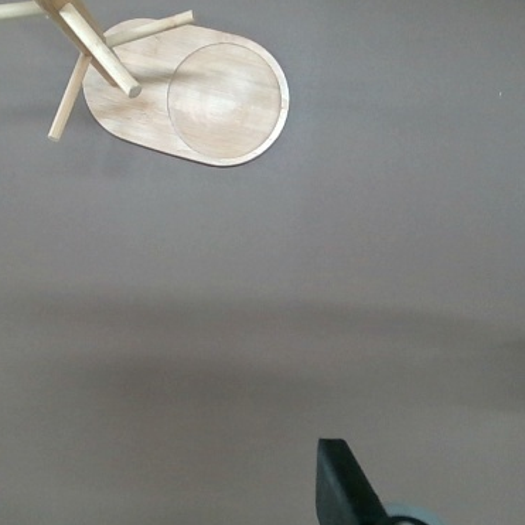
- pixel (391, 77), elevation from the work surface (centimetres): 0.0
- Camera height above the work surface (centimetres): 59.6
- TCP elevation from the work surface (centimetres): 43.8
